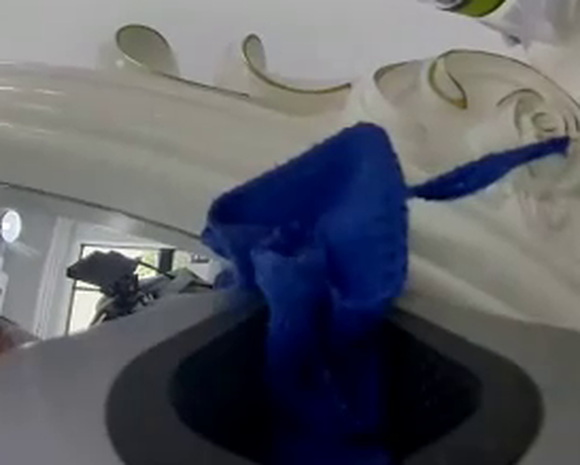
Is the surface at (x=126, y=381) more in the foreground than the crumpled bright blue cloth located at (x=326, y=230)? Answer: yes
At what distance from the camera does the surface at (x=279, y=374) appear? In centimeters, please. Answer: 9.8 cm
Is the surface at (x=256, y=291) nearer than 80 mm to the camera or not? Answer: no
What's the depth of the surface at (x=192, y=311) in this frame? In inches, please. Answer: 3.7 in
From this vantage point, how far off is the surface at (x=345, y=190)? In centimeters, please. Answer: 9.5 cm
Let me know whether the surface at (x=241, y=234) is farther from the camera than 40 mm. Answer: yes
